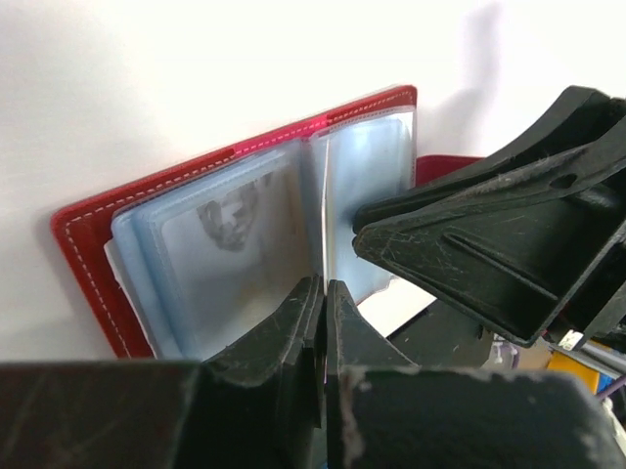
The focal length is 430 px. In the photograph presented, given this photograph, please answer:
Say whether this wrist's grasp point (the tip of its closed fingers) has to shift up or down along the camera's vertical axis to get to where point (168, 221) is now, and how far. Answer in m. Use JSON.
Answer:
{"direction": "up", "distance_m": 0.022}

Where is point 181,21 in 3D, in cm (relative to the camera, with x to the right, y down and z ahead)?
(-3.7, -6.0, 12.1)

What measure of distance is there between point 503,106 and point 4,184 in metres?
0.278

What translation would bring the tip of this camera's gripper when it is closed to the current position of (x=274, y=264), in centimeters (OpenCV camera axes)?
(-2.0, -0.7, 1.5)

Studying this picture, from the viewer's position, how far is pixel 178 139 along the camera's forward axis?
0.131 m

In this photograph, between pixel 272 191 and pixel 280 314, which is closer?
pixel 280 314

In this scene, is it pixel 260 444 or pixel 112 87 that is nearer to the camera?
pixel 260 444

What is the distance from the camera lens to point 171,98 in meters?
0.126

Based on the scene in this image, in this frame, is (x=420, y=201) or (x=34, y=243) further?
(x=420, y=201)

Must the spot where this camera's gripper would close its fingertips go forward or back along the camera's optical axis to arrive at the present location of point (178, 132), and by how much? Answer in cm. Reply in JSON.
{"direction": "back", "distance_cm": 1.9}

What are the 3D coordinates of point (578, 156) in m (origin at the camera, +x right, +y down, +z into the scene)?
(0.099, -0.029, 0.152)

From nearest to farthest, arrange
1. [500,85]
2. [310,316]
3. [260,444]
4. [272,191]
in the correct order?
[260,444], [310,316], [272,191], [500,85]

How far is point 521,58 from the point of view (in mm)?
277

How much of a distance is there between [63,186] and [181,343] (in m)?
0.061

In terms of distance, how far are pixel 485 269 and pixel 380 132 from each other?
0.239ft

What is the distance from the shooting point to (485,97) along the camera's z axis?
25.9 centimetres

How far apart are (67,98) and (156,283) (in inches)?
2.19

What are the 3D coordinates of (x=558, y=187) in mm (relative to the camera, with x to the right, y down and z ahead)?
(90, -17, 149)

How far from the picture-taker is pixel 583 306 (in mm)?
161

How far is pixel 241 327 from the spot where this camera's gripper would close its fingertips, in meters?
0.038

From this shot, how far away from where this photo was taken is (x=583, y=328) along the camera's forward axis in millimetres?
158

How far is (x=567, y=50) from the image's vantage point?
331mm

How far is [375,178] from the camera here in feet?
0.623

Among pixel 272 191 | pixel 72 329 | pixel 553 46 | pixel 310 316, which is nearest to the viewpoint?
pixel 310 316

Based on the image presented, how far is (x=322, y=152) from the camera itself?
0.165 metres

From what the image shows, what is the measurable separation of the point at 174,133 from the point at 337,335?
0.263 feet

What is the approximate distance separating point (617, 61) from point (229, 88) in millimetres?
497
